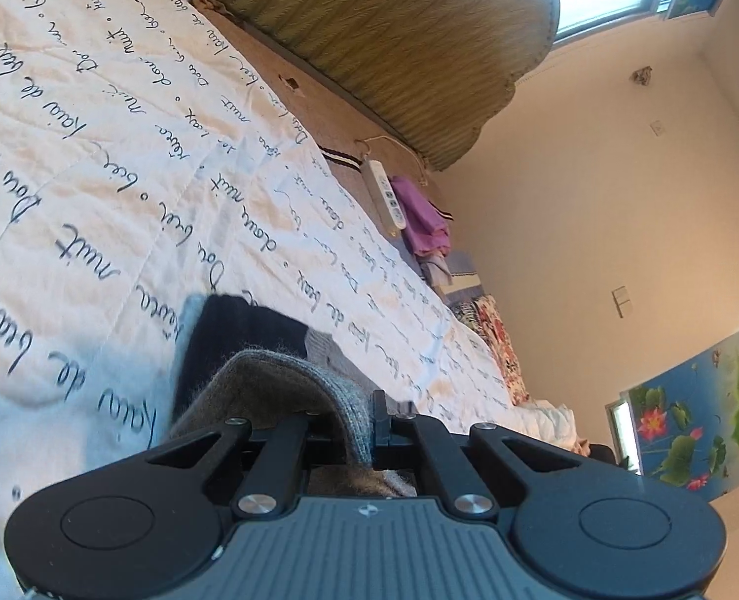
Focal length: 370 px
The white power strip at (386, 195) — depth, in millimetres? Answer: 797 millimetres.
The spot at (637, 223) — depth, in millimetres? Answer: 1674 millimetres.
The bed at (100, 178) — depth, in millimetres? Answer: 180 millimetres.
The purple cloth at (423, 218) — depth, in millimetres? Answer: 895 millimetres.
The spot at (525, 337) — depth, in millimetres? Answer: 2011 millimetres.
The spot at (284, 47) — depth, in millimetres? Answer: 698 millimetres.
